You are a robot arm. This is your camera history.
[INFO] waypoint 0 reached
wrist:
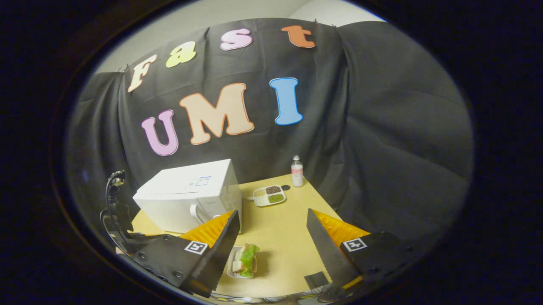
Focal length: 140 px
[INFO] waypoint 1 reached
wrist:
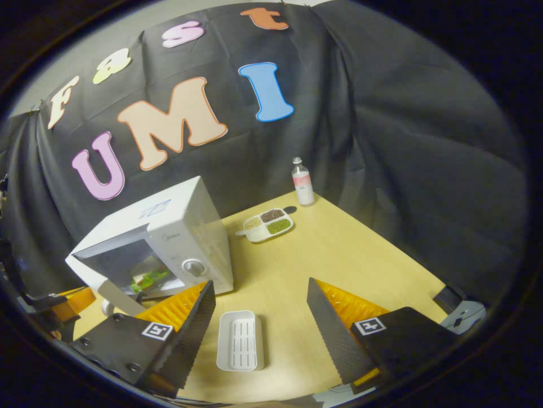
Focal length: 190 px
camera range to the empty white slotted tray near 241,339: 9.0 inches.
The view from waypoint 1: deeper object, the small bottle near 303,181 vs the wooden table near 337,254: The small bottle.
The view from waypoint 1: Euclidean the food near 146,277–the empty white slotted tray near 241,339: 12.0 inches.
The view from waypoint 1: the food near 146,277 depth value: 13.8 inches.
